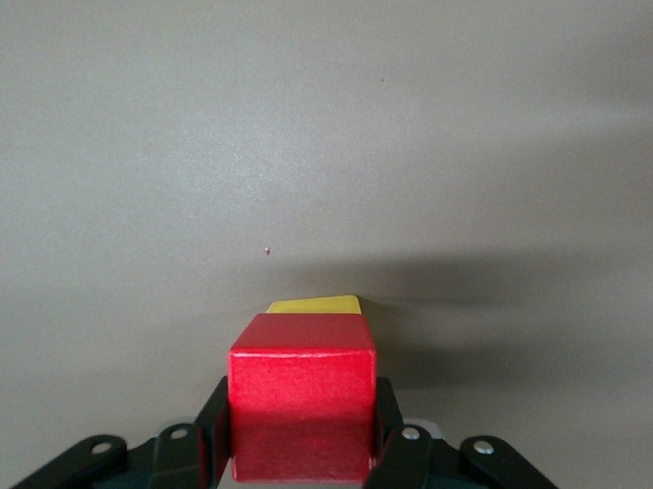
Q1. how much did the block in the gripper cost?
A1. Can't tell from a photo.

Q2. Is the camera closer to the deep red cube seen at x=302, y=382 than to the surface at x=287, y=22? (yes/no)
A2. yes

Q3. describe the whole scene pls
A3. A black gripper at the bottom edge is around a red block, with a yellow piece showing just behind it. The surface is plain grey and mostly empty apart from a couple of tiny specks. Soft shadows stretch off to the right.

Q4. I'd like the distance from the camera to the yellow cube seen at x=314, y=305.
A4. About 21.3 cm.

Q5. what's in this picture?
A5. A black gripper with a red block between its fingers and a yellow piece behind it, over a plain grey surface.

